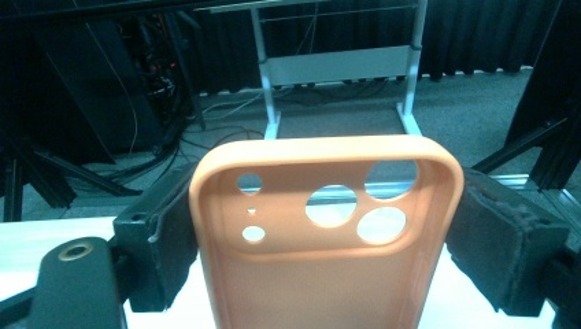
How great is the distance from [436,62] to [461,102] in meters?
0.36

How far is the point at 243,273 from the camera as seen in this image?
9.4cm

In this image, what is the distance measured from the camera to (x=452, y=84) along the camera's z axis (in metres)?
1.90

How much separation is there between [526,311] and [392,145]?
51 millimetres

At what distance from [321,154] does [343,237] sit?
3.1 centimetres

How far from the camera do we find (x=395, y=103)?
179.8 centimetres

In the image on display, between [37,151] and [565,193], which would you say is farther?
[37,151]

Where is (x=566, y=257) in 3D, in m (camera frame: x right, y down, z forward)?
(0.061, 0.021, 0.065)

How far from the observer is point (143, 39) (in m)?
1.70

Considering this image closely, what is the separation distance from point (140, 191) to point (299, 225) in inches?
59.01

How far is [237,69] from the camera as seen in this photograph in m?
2.04

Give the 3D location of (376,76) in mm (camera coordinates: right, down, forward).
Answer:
(454, -460, 1548)

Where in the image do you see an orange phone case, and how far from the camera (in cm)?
(322, 247), 9.1 cm

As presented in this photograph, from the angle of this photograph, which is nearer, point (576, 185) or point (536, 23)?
point (576, 185)

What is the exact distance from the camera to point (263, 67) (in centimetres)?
149.7

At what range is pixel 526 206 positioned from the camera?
0.231 ft

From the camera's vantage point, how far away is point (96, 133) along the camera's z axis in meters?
1.35
